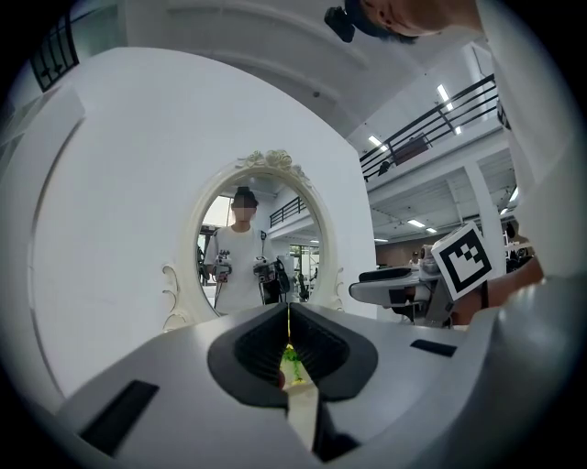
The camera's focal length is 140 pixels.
Looking through the camera, the spot at (331, 274) is about 52 cm away.
Depth comparison of the spot at (377, 215) and the spot at (352, 223): the farther is the spot at (377, 215).
Between the spot at (164, 261) and the spot at (393, 153), the nearer to the camera turns out to be the spot at (164, 261).
